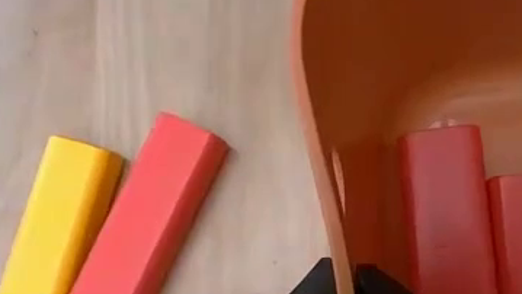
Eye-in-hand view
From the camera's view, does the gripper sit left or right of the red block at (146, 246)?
Right.
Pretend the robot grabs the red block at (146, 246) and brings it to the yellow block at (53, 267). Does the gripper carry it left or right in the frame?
Left.
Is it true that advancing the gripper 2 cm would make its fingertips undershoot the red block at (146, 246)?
Yep.
